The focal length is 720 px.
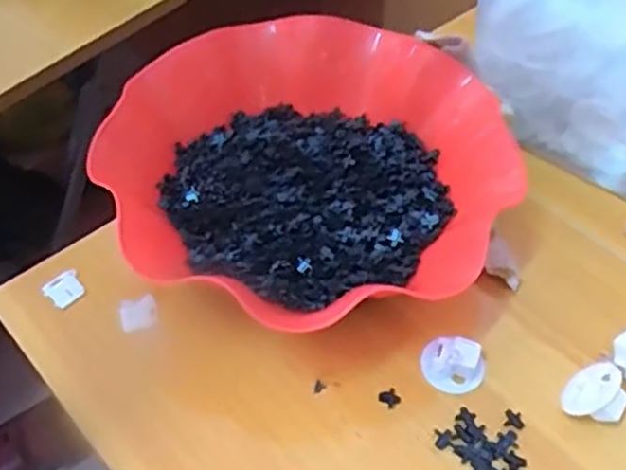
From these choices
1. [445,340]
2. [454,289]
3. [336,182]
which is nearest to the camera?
[454,289]

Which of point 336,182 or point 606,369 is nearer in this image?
point 606,369

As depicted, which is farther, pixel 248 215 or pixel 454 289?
pixel 248 215

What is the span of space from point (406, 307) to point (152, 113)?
0.184 meters

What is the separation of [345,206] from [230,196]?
0.067 meters

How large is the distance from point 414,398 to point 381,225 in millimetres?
98

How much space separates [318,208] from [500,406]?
0.145 metres

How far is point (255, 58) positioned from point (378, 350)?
193mm

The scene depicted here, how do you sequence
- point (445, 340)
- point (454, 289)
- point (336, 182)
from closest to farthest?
point (454, 289), point (445, 340), point (336, 182)

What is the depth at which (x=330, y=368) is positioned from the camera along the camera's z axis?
1.227ft

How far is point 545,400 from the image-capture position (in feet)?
1.204

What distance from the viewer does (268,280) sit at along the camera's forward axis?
1.264ft

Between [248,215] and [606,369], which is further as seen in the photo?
[248,215]

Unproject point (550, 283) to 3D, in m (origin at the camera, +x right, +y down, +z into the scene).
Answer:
(0.134, 0.027, 0.409)

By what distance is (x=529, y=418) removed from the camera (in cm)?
36.1

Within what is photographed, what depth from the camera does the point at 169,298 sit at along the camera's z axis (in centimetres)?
39.7

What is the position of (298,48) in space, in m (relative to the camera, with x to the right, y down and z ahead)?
(-0.009, -0.116, 0.449)

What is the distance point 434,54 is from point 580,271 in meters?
0.152

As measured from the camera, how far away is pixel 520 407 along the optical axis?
364mm

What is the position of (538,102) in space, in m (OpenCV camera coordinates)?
(0.137, -0.081, 0.443)

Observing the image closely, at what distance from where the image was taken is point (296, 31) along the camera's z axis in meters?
0.443

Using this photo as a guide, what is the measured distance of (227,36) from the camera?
42.7 centimetres

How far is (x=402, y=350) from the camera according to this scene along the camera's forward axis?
0.381m
